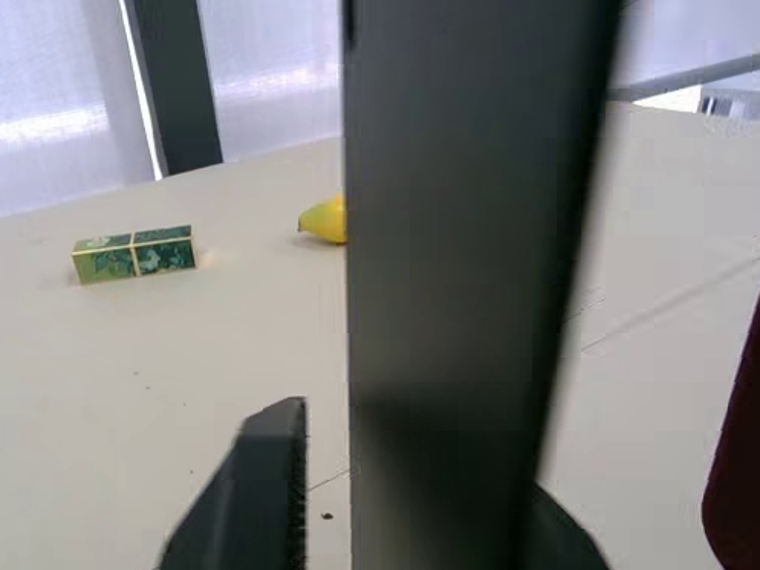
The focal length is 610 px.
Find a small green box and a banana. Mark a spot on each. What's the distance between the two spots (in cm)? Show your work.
Small green box: pixel (147, 251), depth ≈ 36.3 cm
Banana: pixel (323, 219), depth ≈ 37.1 cm
Gap in the image plane ≈ 10.8 cm
Depth gap = 37.1 - 36.3 = 0.8 cm
Distance = sqrt(gap in the image plane^2 + depth gap^2) = sqrt(10.8^2 + 0.8^2) = 10.8 cm
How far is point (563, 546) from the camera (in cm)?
7.2
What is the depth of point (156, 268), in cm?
36.9
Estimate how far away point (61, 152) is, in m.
0.626
